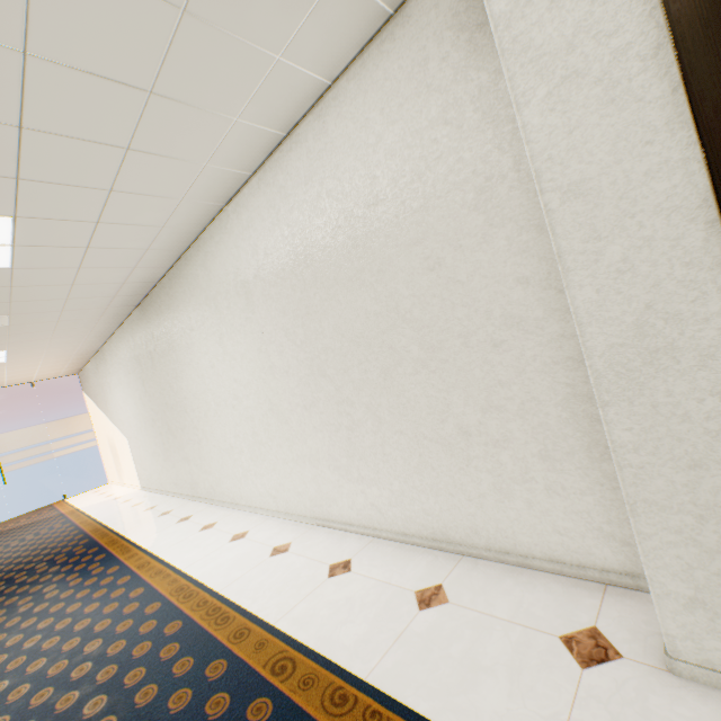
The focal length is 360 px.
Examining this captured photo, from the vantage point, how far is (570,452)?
1.71 meters

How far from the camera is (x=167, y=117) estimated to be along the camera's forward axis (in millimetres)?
2113

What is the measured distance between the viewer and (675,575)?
1.18m

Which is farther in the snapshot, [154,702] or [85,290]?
[85,290]

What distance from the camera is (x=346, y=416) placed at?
2.72m

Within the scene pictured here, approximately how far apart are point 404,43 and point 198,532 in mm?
4536

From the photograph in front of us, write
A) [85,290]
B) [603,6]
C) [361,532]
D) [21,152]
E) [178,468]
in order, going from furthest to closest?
[178,468], [85,290], [361,532], [21,152], [603,6]

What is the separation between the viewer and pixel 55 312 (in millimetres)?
4703

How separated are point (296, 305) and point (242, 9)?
5.55 ft

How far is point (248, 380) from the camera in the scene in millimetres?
3607

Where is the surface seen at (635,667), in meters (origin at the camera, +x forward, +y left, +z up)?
(1.29, -0.99, -1.10)

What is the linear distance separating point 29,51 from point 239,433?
10.5 ft

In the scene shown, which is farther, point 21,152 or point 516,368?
point 21,152

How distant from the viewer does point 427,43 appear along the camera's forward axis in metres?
1.79

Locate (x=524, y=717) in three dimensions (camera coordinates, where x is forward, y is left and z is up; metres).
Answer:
(1.23, -0.56, -1.22)

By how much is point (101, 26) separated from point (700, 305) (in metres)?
2.49

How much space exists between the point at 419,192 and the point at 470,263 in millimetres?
497

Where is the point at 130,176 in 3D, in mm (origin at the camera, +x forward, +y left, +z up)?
(2523, 1613, 1289)

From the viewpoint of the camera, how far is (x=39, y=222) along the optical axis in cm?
275

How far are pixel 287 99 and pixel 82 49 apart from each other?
40.7 inches

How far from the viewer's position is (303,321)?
112 inches

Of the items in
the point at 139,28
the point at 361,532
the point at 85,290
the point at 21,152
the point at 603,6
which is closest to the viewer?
the point at 603,6

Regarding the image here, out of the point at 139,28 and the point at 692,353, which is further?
the point at 139,28
